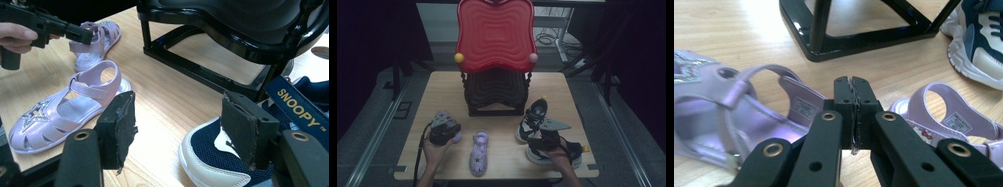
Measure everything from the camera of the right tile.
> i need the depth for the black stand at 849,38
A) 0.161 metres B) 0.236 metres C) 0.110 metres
B) 0.236 metres
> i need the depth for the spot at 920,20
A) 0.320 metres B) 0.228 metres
A) 0.320 metres
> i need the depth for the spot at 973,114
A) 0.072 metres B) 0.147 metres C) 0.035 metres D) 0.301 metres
B) 0.147 metres
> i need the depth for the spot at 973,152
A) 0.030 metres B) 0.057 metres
B) 0.057 metres
